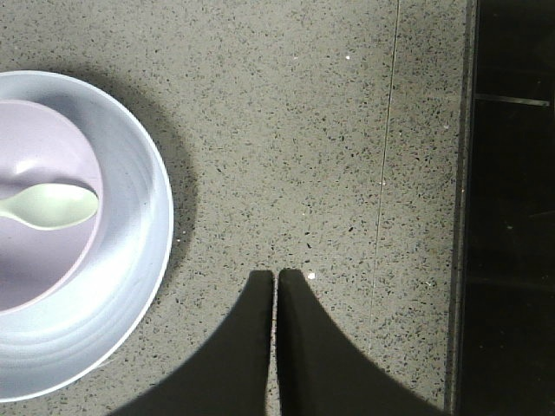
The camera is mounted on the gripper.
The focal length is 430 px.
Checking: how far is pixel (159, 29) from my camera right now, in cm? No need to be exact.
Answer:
35 cm.
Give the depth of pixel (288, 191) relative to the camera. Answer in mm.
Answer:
320 mm.
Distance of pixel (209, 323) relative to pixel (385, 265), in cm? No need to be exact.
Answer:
13 cm.
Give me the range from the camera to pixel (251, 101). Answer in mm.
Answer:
334 mm.
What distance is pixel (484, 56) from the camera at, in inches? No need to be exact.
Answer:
13 in.
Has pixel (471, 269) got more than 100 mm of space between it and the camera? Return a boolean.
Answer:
True
